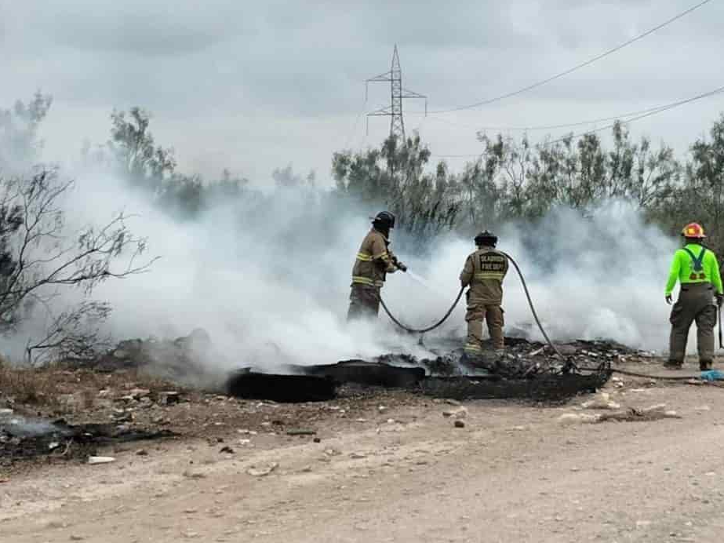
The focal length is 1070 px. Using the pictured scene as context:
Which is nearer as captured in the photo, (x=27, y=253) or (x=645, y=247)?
(x=27, y=253)

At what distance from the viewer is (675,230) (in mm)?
26270

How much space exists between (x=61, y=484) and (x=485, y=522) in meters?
2.94

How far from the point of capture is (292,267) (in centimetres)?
1792

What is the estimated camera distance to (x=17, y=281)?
12.5 metres

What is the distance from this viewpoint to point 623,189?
114 feet

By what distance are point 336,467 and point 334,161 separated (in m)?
28.1

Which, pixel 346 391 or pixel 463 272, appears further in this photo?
pixel 463 272

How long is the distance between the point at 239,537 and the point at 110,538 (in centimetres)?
71

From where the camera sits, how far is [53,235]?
1343 cm

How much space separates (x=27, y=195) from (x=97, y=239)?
101cm

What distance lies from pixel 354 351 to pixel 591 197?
20.2 metres

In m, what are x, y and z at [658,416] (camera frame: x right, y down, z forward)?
(2.83, 1.38, 10.21)

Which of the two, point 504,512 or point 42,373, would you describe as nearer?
point 504,512

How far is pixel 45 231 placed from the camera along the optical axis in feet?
43.9

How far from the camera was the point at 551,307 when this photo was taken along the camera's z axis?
17888 mm

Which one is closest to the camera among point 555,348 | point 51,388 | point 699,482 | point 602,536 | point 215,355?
point 602,536

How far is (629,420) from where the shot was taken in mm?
9989

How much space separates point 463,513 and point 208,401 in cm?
476

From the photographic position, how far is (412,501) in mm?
6680

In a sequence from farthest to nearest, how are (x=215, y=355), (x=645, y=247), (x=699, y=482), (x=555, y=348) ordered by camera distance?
(x=645, y=247) > (x=555, y=348) > (x=215, y=355) > (x=699, y=482)

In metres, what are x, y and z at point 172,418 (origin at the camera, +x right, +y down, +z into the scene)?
(-1.70, 1.31, 9.68)

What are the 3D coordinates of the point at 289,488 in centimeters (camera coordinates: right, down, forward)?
(-47, 143, 714)
